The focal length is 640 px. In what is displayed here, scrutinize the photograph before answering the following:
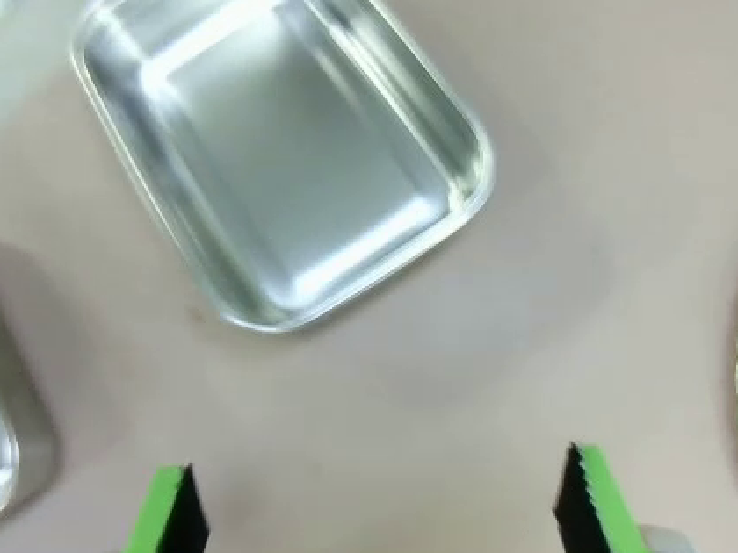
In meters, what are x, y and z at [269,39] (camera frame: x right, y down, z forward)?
(-0.050, -0.124, 0.314)

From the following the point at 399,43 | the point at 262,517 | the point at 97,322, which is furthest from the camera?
the point at 97,322

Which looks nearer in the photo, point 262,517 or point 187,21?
point 262,517

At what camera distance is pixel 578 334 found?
28.6 cm

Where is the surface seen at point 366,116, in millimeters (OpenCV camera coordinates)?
(-1, -78, 306)

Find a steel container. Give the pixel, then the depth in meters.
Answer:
[282, 136], 0.308 meters

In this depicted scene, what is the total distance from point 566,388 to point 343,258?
120 millimetres

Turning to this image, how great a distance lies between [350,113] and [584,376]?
6.62 inches

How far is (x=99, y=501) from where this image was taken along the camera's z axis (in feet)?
0.94

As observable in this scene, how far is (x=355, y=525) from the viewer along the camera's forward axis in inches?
10.97

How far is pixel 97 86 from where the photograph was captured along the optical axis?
266 mm

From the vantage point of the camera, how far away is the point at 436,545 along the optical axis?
0.902 feet

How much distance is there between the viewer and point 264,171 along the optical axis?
0.30m

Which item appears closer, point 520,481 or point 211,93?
point 520,481

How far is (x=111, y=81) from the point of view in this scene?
28.4 cm

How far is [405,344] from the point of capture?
0.29 m

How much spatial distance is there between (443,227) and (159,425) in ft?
0.54

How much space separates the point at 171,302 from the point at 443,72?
178 mm
